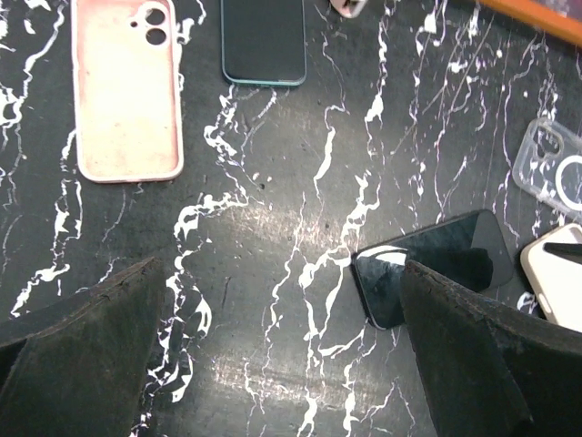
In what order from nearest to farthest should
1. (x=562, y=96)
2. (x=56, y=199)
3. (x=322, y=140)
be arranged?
(x=56, y=199) → (x=322, y=140) → (x=562, y=96)

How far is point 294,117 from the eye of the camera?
1.109 ft

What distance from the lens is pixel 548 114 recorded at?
0.40m

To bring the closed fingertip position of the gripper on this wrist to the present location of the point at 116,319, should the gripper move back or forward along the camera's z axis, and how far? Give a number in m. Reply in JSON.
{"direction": "back", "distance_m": 0.042}

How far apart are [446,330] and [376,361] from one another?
244mm

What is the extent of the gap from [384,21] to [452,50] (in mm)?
74

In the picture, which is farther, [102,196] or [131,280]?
[102,196]

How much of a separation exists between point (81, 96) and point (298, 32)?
18.5 cm

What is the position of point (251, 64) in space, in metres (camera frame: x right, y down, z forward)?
(-0.033, -0.129, 0.330)

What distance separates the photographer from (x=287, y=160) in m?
0.33

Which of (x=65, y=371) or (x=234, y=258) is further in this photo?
(x=234, y=258)

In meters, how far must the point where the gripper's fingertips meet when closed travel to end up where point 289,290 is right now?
0.18

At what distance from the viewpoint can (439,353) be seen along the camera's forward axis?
0.11m

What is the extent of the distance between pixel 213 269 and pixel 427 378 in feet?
0.70

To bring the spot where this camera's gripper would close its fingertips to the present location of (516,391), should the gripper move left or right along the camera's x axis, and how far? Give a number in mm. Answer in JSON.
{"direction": "right", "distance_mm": 47}

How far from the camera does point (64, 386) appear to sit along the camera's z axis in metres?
0.08

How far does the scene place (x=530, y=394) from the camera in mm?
70

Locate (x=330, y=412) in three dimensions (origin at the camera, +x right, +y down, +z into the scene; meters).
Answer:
(0.032, 0.158, 0.318)

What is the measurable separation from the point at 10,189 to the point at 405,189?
12.42 inches

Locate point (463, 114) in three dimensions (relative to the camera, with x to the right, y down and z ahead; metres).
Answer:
(0.166, -0.100, 0.378)

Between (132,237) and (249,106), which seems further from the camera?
(249,106)

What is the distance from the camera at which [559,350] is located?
65mm

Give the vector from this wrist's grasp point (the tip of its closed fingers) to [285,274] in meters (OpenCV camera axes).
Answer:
(0.000, 0.026, 0.172)

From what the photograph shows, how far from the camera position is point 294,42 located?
339 mm

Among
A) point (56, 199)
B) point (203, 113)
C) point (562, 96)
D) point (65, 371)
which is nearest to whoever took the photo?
point (65, 371)

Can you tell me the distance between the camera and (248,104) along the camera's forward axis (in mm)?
330

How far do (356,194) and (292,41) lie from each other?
0.14m
